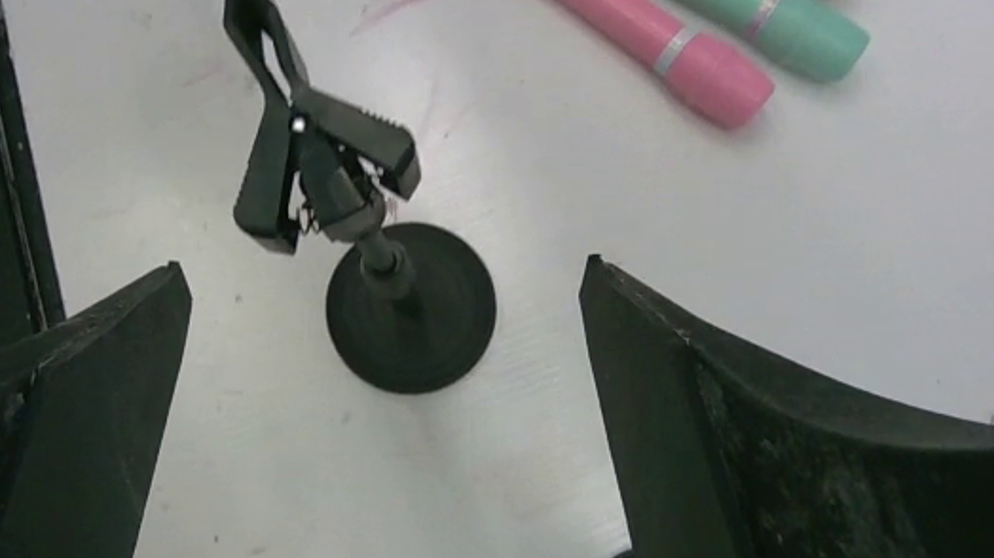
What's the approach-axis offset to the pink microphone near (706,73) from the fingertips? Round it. Approx. 28 centimeters.
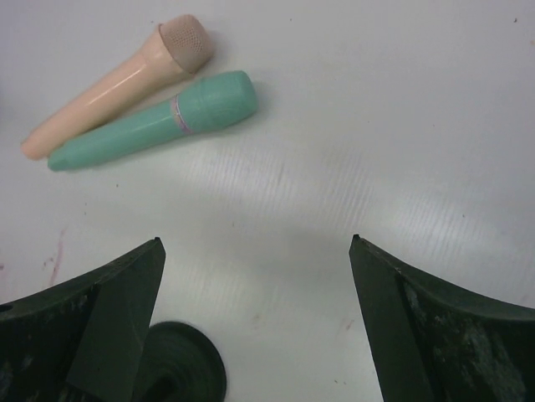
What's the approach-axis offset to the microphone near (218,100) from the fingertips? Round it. Approx. 16 centimeters.
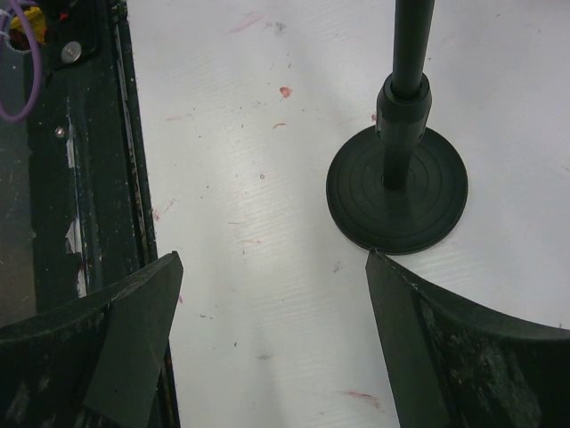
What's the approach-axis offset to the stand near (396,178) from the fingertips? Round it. Approx. 10 centimeters.
